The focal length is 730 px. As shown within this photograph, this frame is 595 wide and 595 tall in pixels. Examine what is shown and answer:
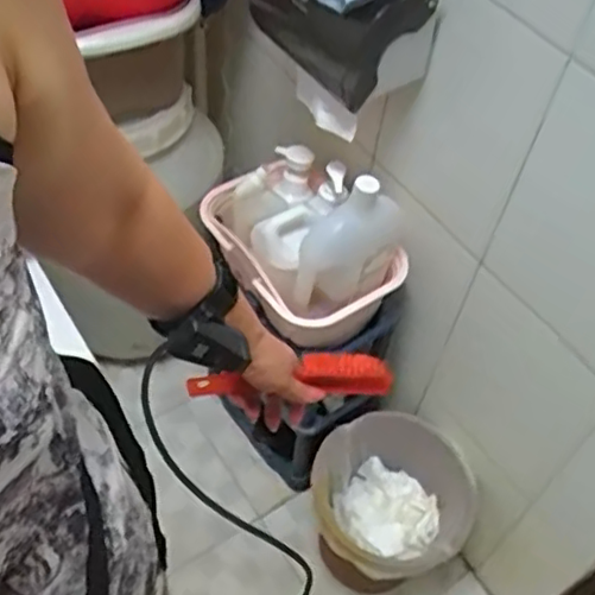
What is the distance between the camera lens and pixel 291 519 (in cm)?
138.4

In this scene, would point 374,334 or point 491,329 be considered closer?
point 491,329

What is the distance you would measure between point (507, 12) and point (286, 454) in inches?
35.15

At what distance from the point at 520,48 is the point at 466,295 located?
1.222 feet

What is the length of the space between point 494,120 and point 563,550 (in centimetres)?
65.0

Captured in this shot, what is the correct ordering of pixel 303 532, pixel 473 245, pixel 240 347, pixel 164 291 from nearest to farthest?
1. pixel 164 291
2. pixel 240 347
3. pixel 473 245
4. pixel 303 532

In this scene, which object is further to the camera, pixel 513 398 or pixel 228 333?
pixel 513 398

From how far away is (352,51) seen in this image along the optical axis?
0.80m

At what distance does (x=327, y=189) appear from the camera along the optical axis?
1.03m

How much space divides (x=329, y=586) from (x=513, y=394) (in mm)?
541

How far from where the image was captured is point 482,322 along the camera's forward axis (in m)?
1.02

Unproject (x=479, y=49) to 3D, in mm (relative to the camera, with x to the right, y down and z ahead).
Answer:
(208, -285, 823)

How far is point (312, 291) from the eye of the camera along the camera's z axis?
40.02 inches

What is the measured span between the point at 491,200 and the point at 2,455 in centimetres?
76.3

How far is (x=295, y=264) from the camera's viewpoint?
1010 millimetres

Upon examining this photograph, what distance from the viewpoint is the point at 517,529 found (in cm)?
117.5

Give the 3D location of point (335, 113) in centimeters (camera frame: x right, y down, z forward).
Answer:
(4.8, -23.3, 91.2)

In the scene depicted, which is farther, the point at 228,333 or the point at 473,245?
the point at 473,245

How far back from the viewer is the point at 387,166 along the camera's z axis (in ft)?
3.52

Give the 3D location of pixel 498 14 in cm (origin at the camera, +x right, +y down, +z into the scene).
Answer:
(21.8, -30.7, 77.9)

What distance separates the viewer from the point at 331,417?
1276 mm

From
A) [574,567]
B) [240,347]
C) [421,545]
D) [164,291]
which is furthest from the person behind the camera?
[421,545]

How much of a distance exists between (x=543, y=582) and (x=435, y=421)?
305mm
